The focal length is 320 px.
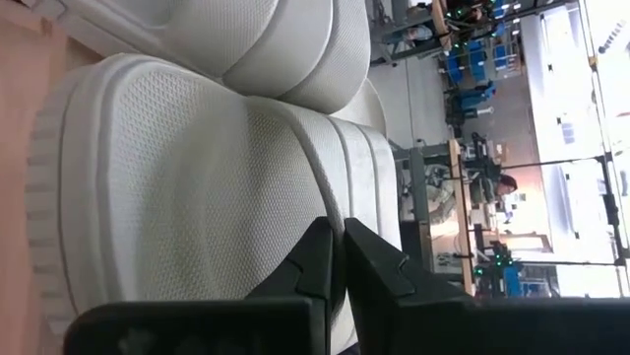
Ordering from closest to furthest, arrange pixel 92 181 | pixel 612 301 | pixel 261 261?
1. pixel 612 301
2. pixel 92 181
3. pixel 261 261

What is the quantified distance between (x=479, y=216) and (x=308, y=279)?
3073 mm

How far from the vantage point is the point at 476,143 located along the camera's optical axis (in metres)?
2.776

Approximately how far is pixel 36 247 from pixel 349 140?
0.342ft

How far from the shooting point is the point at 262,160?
115 millimetres

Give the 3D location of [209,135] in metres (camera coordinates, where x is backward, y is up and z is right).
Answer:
(-0.104, 0.013, -0.034)

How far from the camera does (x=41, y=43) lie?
8.74 inches

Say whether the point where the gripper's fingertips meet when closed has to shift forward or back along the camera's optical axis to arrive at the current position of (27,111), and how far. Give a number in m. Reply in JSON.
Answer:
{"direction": "forward", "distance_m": 0.102}

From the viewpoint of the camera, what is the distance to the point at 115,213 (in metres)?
0.079

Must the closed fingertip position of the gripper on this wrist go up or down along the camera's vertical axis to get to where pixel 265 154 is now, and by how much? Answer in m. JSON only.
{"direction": "up", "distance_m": 0.026}

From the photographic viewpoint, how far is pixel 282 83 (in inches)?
5.17

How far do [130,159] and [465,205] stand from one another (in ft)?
9.158

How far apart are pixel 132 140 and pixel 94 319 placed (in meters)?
0.060

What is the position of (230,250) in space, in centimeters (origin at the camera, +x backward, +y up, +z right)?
(-10.4, -2.4, -2.7)

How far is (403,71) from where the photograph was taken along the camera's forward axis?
439.5cm

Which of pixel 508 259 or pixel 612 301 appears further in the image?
pixel 508 259

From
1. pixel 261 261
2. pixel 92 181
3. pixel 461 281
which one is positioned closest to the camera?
pixel 92 181

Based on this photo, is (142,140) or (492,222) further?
(492,222)

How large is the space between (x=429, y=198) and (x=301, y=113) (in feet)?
9.564

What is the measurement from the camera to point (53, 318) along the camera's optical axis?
0.078m

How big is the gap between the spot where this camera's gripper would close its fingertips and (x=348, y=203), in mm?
20

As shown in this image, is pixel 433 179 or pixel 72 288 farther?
pixel 433 179

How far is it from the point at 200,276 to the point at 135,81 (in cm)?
5.9

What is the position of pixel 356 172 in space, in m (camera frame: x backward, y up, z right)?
(-0.134, 0.001, 0.018)

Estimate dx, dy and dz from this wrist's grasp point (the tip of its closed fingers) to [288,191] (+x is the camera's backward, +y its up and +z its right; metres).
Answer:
(-0.009, 0.012, -0.020)

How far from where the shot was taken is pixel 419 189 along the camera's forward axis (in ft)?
8.964

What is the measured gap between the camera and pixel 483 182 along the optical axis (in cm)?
261.8
